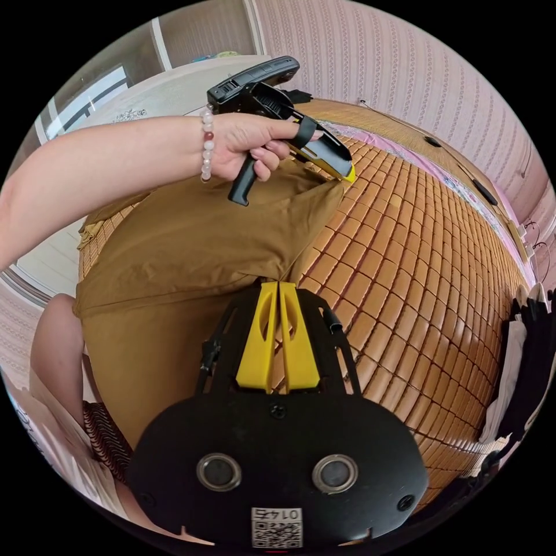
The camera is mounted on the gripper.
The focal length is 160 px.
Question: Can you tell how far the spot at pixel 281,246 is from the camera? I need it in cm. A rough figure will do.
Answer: 21

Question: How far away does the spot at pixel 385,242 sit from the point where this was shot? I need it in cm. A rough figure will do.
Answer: 20

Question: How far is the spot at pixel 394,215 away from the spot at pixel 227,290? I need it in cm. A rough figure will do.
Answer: 28

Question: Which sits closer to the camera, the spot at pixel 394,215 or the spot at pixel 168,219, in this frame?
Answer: spot at pixel 394,215

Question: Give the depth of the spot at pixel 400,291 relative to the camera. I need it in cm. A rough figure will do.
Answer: 17

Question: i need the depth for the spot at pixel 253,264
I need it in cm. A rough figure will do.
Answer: 20

